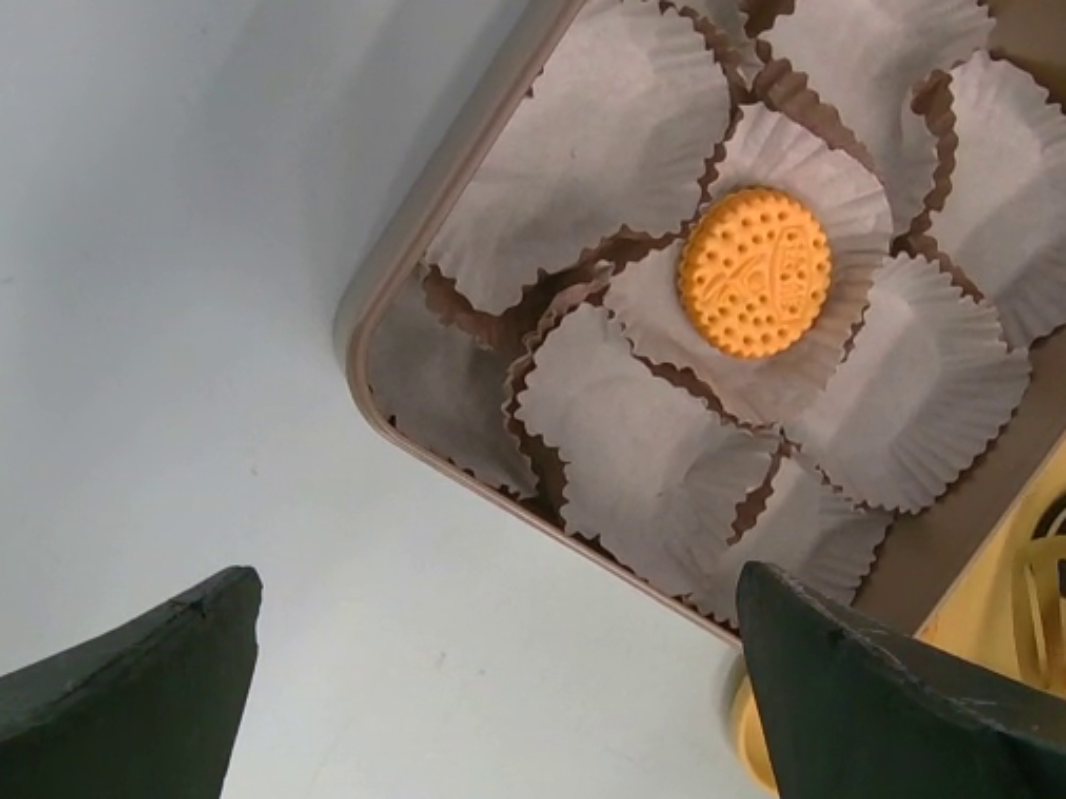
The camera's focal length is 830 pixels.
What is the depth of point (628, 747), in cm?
29.8
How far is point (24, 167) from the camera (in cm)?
19.9
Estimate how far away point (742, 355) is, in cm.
24.9
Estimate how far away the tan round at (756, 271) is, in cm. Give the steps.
Actual size ≈ 4.8 cm
Endpoints: (698, 330), (813, 215)
Size in pixels = √((813 - 698)² + (330 - 215)²) = 163 px
Distance = focal length × actual size / size in pixels = 830 × 4.8 / 163 = 24.4 cm
